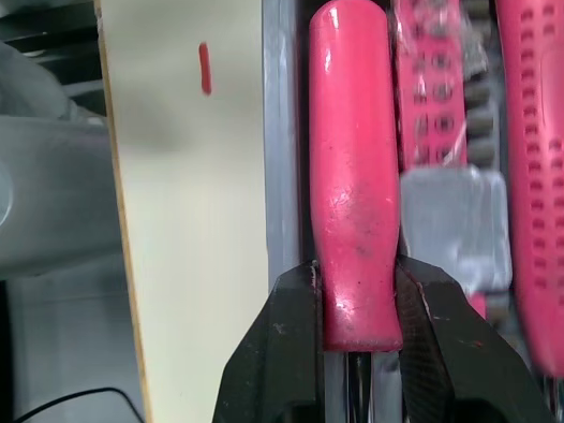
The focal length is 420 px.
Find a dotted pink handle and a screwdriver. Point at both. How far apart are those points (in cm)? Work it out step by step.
Dotted pink handle: pixel (553, 173), depth ≈ 9.9 cm
Screwdriver: pixel (352, 173), depth ≈ 9.2 cm
Offset across the image ≈ 4.9 cm
Depth offset = 9.9 − 9.2 = 0.7 cm
Distance = √(offset across the image² + depth offset²) = √(4.9² + 0.7²) = 4.9 cm
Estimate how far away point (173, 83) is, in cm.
13.4
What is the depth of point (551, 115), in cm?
10.0
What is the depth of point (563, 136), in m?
0.100
